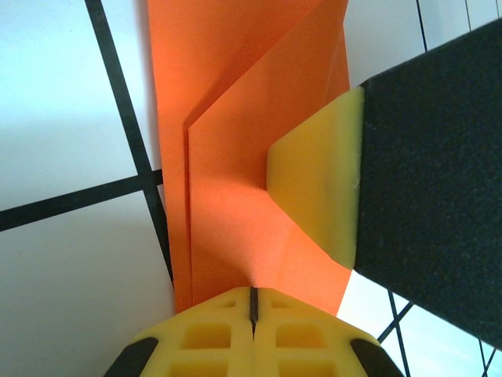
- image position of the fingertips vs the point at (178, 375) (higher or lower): higher
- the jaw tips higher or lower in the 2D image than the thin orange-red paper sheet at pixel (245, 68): lower
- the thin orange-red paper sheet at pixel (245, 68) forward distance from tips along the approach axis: 1.5 inches
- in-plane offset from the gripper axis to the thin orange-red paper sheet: 0.1 inches left / 2.5 inches up
